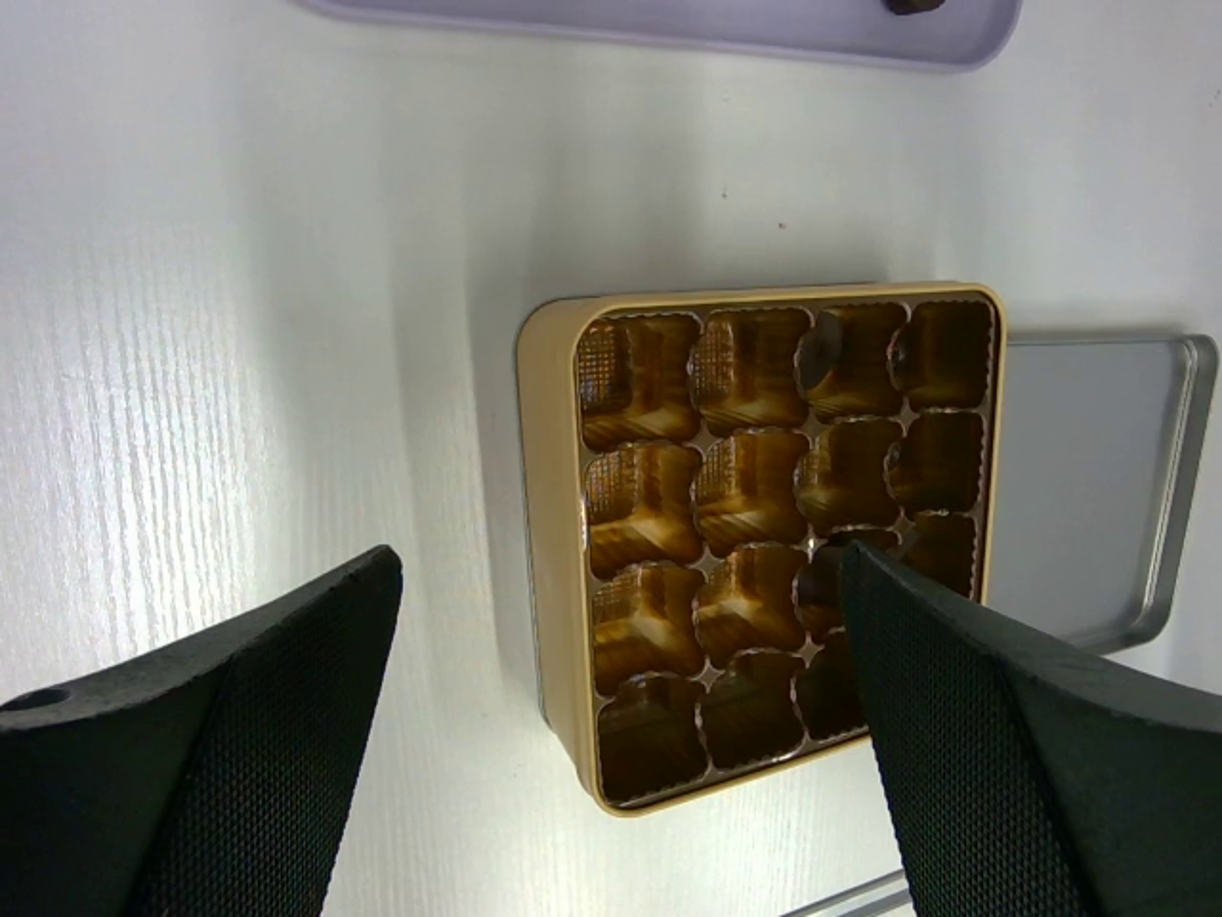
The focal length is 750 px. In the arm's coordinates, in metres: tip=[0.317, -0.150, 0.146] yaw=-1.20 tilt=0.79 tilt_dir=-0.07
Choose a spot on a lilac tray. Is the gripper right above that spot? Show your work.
Lilac tray: at (961, 37)
Where the gripper would land: (470, 453)
Offset right in the picture ≈ 0.215 m
Offset up in the picture ≈ 0.166 m
Picture right, in the arm's axes = (cos(yaw), sin(yaw)) = (cos(-1.20), sin(-1.20)) = (0.362, -0.932)
Picture up, in the arm's axes = (-sin(yaw), cos(yaw)) = (0.932, 0.362)
Move = offset right × picture right + offset up × picture up = 0.215 × (0.362, -0.932) + 0.166 × (0.932, 0.362) = (0.233, -0.140) m
Goal = tip + move = (0.317, -0.150) + (0.233, -0.140) = (0.550, -0.290) m
Distance to move = √(0.233² + (-0.140)²) = 0.272 m
Lined up (within 0.02 m)? 0.272 ≥ 0.02, so no
